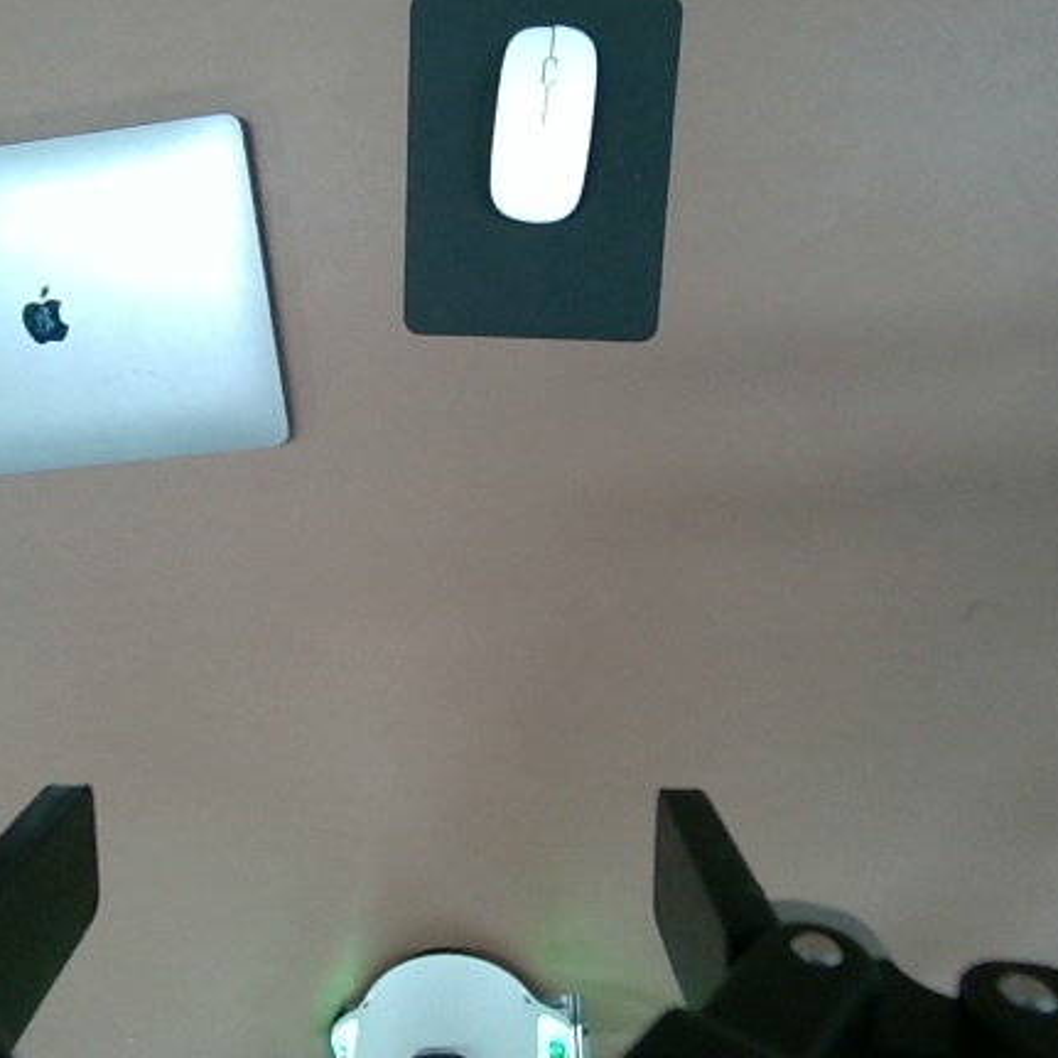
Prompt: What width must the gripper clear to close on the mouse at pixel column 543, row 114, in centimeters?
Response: ~5.8 centimeters.

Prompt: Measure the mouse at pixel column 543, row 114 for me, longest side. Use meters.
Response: ~0.114 meters.

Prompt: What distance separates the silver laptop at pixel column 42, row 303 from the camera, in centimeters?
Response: ~62.3 centimeters.

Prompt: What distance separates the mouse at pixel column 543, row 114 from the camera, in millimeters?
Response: ~569 millimeters.

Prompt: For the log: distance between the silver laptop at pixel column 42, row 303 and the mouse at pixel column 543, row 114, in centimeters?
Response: ~34.3 centimeters.

